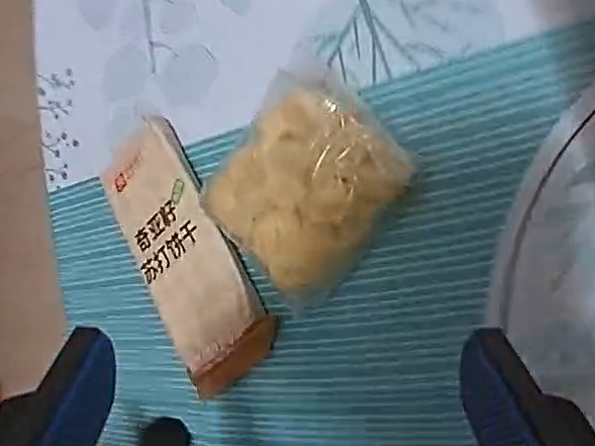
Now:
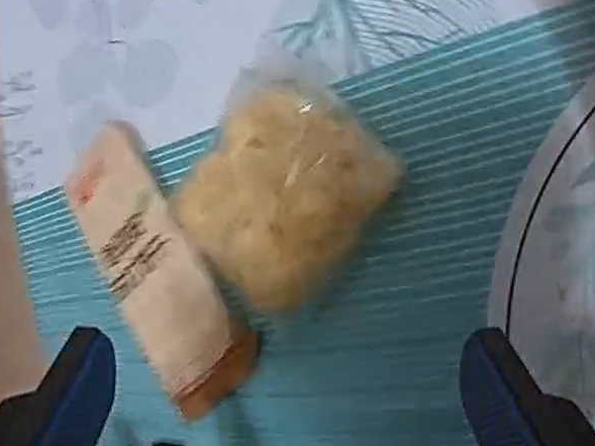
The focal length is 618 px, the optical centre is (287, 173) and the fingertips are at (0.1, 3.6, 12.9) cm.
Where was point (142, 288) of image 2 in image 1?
[169, 272]
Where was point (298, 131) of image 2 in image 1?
[325, 128]
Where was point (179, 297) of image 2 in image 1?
[203, 281]
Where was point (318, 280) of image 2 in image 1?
[335, 265]
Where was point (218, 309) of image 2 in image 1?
[240, 291]
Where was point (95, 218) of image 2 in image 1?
[130, 205]
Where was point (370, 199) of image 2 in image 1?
[386, 192]
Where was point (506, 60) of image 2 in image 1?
[512, 73]
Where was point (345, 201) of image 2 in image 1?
[364, 193]
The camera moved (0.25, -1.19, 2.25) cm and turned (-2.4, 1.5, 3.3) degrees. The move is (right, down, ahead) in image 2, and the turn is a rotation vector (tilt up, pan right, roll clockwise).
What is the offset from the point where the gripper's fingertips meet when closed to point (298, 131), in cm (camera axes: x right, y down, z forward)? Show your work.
In image 1: (325, 128)
Lens distortion: small
With the camera's turn undone = (325, 128) rotated by (2.4, -1.5, -3.3) degrees = (306, 100)
Parallax in y = 100 − 131 = -31 px
Pixels from centre = 100 − 173 = -73 px
Depth = (focal length × move down − pixels from centre × move ahead) / parallax = (618 × (-1.19) − (-73) × 2.25) / (-31) = (-735.42 − (-164.25)) / (-31) = -571.17 / (-31) = 18.4 cm
Right of the camera = (x − centre x) × depth / focal length = (298 − 287) × 18.4 / 618 = 0.3 cm
Down from the camera = (y − centre y) × depth / focal length = (131 − 173) × 18.4 / 618 = -1.3 cm
Offset = (right, down, depth) − fingertips = (0.3, -1.3, 18.4) − (0.1, 3.6, 12.9) = (0.2, -4.9, 5.5) cm
Between the fingers? no
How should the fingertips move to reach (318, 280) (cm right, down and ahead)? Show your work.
In image 1: (335, 265)
Lens distortion: small
With the camera's turn undone = (335, 265) rotated by (2.4, -1.5, -3.3) degrees = (323, 236)
Parallax in y = 236 − 280 = -44 px
Pixels from centre = 236 − 173 = 63 px
Depth = (focal length × move down − pixels from centre × move ahead) / parallax = (618 × (-1.19) − 63 × 2.25) / (-44) = (-735.42 − 141.75) / (-44) = -877.17 / (-44) = 19.9 cm
Right of the camera = (x − centre x) × depth / focal length = (318 − 287) × 19.9 / 618 = 1.0 cm
Down from the camera = (y − centre y) × depth / focal length = (280 − 173) × 19.9 / 618 = 3.4 cm
Offset = (right, down, depth) − fingertips = (1.0, 3.4, 19.9) − (0.1, 3.6, 12.9) = (0.9, -0.2, 7.0) cm
Between the fingers? no
